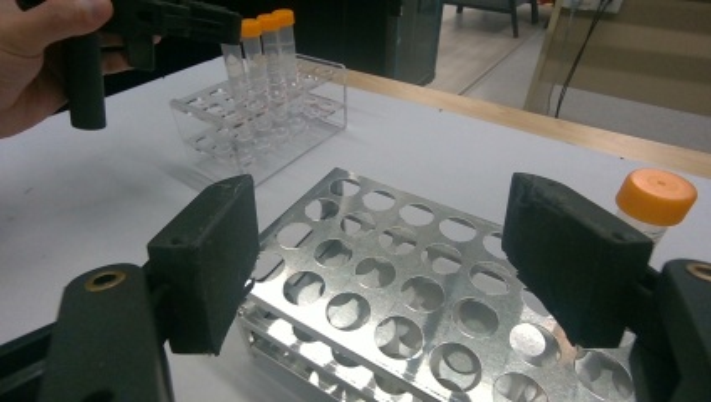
I'd like the distance from the camera to the metal rack seen at (394,293). 15.7cm
I'd like the distance from the camera to pixel (512,57). 265.9cm
I'd like the distance from the camera to pixel (678,230). 29.0cm
I'd like the distance from the camera to pixel (502,129). 41.8cm
I'd like the distance from the camera to pixel (254,42). 34.2cm
I'd like the distance from the camera to pixel (49,77). 26.8cm
